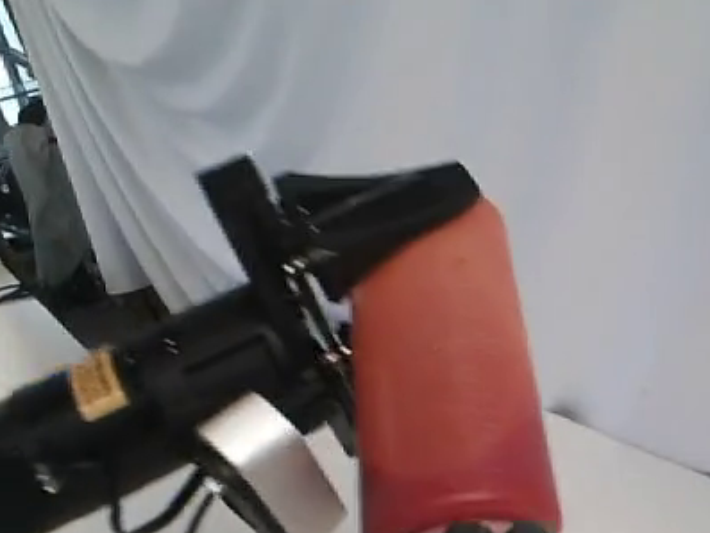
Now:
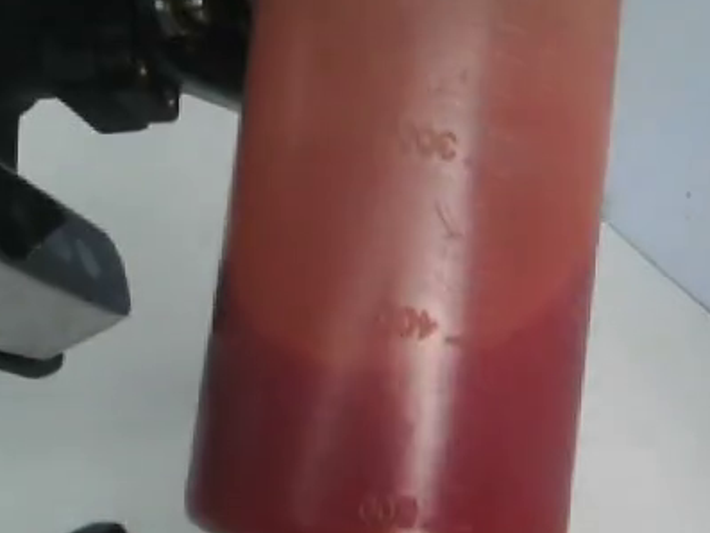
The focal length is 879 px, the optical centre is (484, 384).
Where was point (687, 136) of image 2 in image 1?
[621, 352]
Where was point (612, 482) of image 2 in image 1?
out of view
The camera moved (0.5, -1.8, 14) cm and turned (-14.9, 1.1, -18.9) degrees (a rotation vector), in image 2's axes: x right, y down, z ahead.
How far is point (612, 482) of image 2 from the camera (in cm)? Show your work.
Same point in image 1: out of view, so can't triangulate
Depth by eye ≈ 43.9 cm
